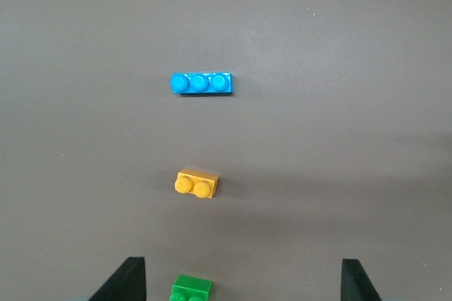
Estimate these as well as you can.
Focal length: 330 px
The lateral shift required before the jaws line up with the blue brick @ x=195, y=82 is 3.9 inches to the left.
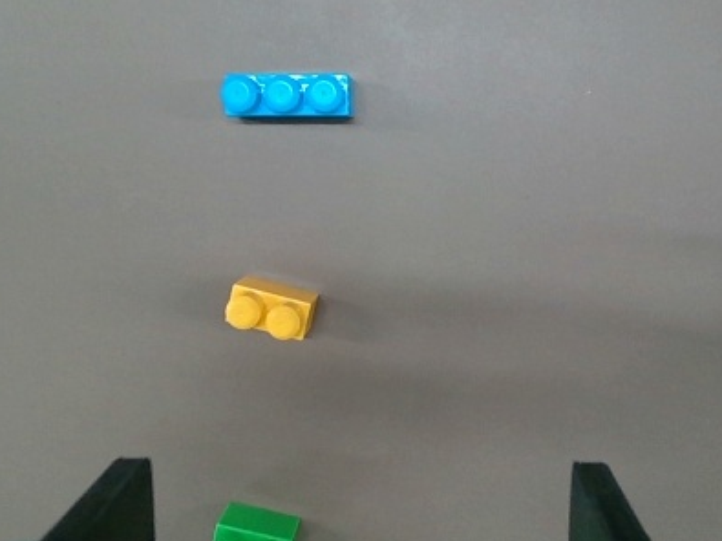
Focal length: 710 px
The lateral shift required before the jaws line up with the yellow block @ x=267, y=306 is 3.9 inches to the left.
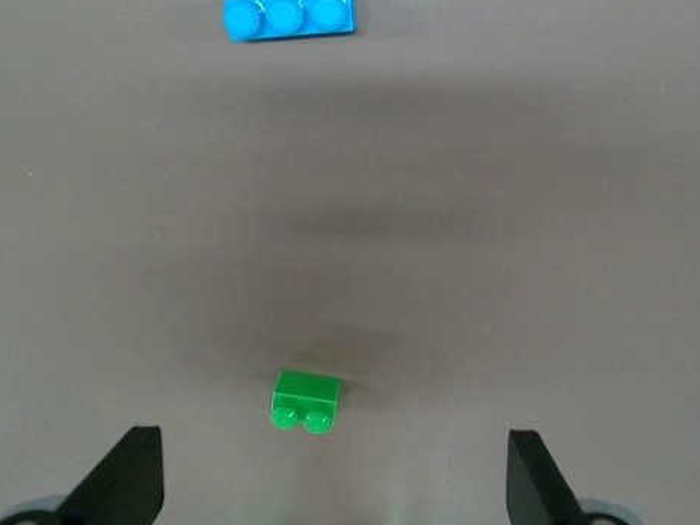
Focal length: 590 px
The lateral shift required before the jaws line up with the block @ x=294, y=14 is 1.9 inches to the left.
